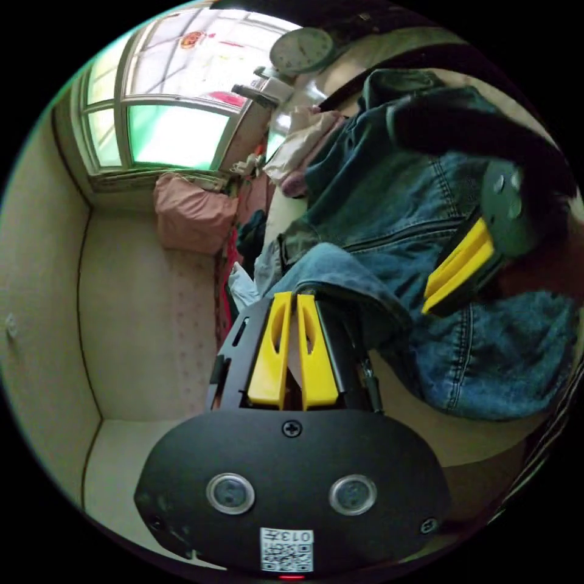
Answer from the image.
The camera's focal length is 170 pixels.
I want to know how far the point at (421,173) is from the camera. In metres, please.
Approx. 0.180m
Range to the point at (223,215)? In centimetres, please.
Approx. 140.1cm
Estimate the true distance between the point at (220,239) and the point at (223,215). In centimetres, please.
Approx. 35.0cm
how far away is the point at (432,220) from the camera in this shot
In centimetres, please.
Approx. 17.7cm
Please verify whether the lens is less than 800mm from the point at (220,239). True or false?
False
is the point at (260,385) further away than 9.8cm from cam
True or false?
False
